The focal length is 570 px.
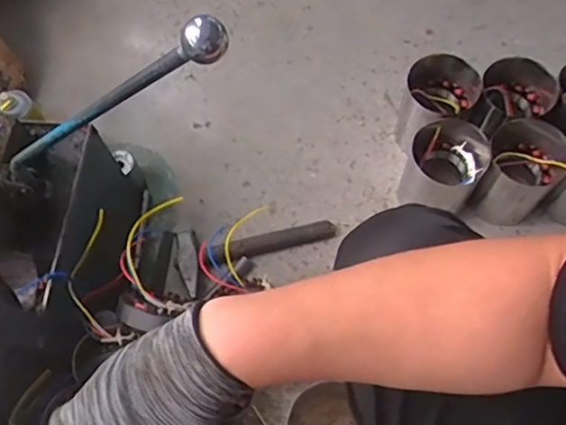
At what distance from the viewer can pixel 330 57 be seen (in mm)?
1158

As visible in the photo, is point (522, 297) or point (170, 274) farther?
point (170, 274)

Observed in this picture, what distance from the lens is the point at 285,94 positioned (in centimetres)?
114.2

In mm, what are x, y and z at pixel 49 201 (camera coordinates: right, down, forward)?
(-298, -14, 725)

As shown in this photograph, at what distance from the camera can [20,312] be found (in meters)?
0.66

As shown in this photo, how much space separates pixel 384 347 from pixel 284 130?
78.1 cm

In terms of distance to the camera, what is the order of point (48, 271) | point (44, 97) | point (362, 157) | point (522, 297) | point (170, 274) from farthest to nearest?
1. point (44, 97)
2. point (362, 157)
3. point (170, 274)
4. point (48, 271)
5. point (522, 297)

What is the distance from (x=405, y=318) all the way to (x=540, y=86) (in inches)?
30.73

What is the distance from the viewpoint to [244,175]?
1.07m

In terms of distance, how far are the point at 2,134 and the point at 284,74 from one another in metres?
0.60

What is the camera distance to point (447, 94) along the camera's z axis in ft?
3.33

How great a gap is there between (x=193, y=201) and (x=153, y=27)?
17.31 inches

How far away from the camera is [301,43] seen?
118.0 centimetres

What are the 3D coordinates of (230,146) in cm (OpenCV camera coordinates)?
(-10.2, -12.9, 110.4)

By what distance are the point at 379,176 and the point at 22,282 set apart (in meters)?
0.62

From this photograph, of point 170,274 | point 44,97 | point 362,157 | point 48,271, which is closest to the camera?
point 48,271

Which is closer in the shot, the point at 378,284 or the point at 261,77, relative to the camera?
the point at 378,284

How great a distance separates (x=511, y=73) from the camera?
98.2cm

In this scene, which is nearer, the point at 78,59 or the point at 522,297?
the point at 522,297

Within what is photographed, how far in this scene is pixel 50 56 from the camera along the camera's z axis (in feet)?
4.16

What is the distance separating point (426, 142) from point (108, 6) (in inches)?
31.93

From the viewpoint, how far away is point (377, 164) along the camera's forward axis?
1.06 metres

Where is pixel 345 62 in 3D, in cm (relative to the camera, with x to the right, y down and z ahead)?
(12.6, -30.3, 114.8)
